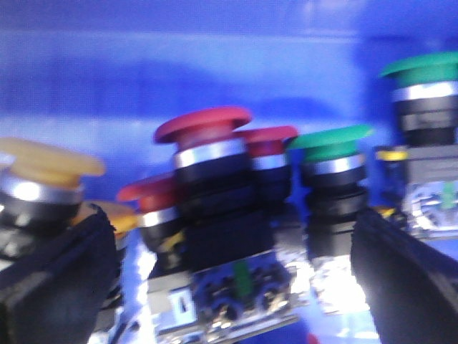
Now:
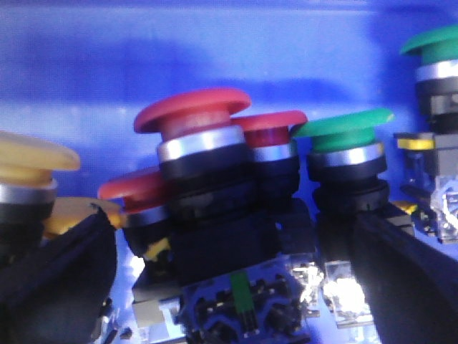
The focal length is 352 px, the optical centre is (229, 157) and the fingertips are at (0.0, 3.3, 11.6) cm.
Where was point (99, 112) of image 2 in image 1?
[116, 125]
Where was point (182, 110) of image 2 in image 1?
[195, 125]
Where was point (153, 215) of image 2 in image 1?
[167, 214]
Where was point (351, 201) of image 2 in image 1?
[335, 204]
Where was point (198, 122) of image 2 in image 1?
[208, 135]
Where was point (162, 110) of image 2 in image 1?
[178, 124]
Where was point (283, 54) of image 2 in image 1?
[279, 76]
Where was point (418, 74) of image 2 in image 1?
[395, 96]
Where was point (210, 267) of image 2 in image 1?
[217, 256]
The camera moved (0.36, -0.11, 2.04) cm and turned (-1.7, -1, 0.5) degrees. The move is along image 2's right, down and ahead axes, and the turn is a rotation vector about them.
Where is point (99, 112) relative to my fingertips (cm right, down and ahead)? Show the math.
In image 1: (116, 125)
Lens distortion: small
Without the rotation = (116, 125) rotated by (1.7, 1, -0.5) degrees = (122, 116)
Shift in x = 122 - 99 = 23 px
Pixels from centre = 122 - 229 = -107 px
Depth = (focal length * move right - pixels from centre * move ahead) / shift = (352 * 0.36 - (-107) * 2.04) / 23 = (126.72 - (-218.28)) / 23 = 345 / 23 = 15.0 cm
Right of the camera = (x - centre x) * depth / focal length = (99 - 229) * 15.0 / 352 = -5.5 cm
Down from the camera = (y - centre y) * depth / focal length = (112 - 157) * 15.0 / 352 = -1.9 cm
From the fingertips = (right, down, depth) - fingertips = (-5.5, -1.9, 15.0) - (0.0, 3.3, 11.6) = (-5.5, -5.2, 3.4) cm
Would the fingertips close on that exact spot? no
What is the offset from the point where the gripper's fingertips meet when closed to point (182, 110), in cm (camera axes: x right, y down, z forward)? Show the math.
In image 1: (195, 125)
Lens distortion: small
Without the rotation = (195, 125) rotated by (1.7, 1, -0.5) degrees = (201, 115)
Shift in x = 201 - 182 = 19 px
Pixels from centre = 201 - 229 = -28 px
Depth = (focal length * move right - pixels from centre * move ahead) / shift = (352 * 0.36 - (-28) * 2.04) / 19 = (126.72 - (-57.12)) / 19 = 183.84 / 19 = 9.7 cm
Right of the camera = (x - centre x) * depth / focal length = (182 - 229) * 9.7 / 352 = -1.3 cm
Down from the camera = (y - centre y) * depth / focal length = (110 - 157) * 9.7 / 352 = -1.3 cm
From the fingertips = (right, down, depth) - fingertips = (-1.3, -1.3, 9.7) - (0.0, 3.3, 11.6) = (-1.3, -4.6, -1.9) cm
Would the fingertips close on that exact spot? no
